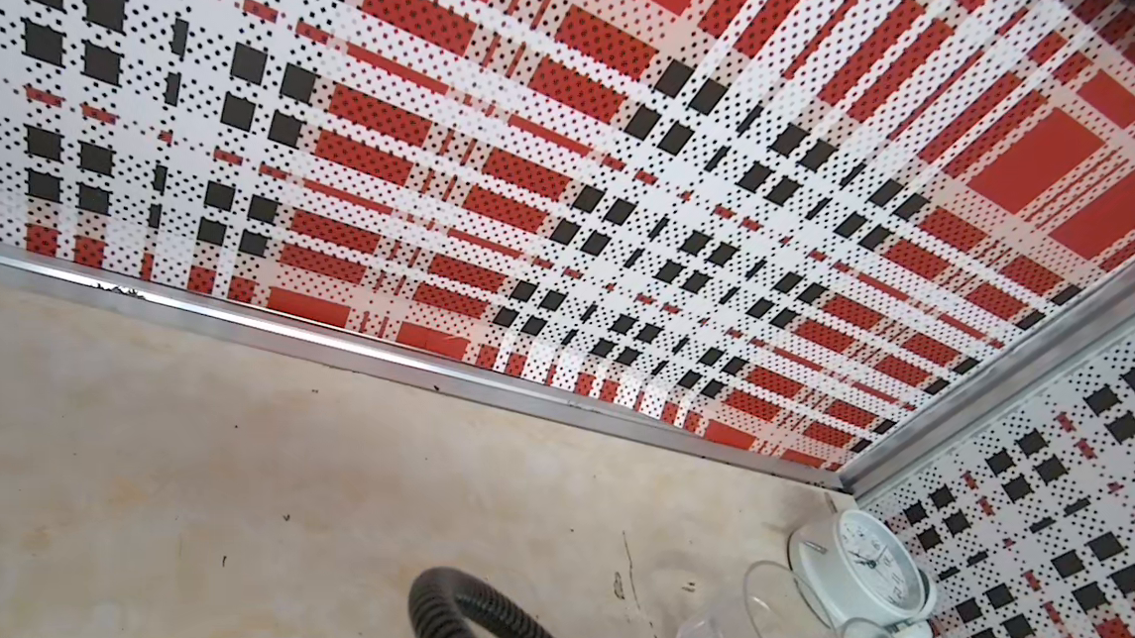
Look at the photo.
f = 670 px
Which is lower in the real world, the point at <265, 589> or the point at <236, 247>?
point at <265, 589>
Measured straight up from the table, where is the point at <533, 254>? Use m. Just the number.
0.104
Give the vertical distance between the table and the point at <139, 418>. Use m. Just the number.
0.000
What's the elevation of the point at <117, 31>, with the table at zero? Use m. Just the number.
0.156
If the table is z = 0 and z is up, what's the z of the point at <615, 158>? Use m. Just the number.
0.205
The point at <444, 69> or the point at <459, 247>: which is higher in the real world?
point at <444, 69>
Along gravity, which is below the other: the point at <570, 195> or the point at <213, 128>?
point at <213, 128>
